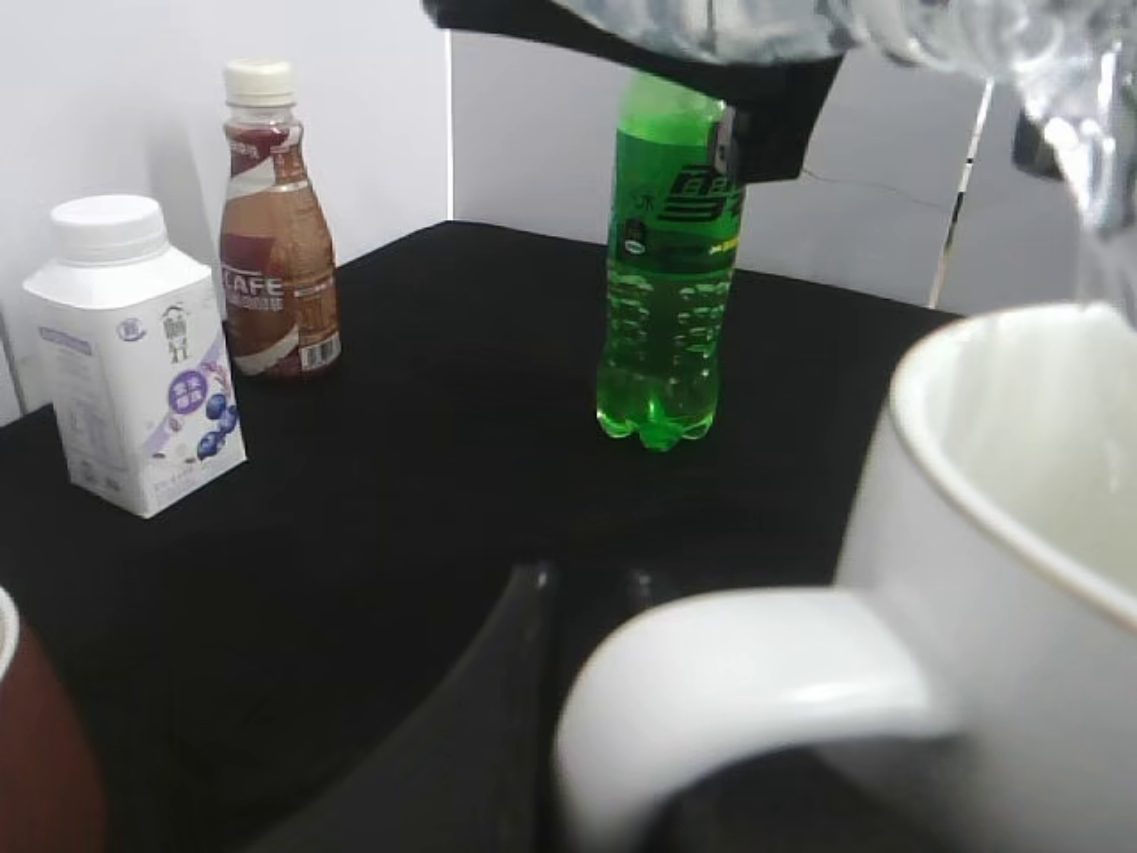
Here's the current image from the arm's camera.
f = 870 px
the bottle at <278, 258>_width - 5.0 cm
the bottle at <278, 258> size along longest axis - 15.9 cm
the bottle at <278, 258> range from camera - 44.6 cm
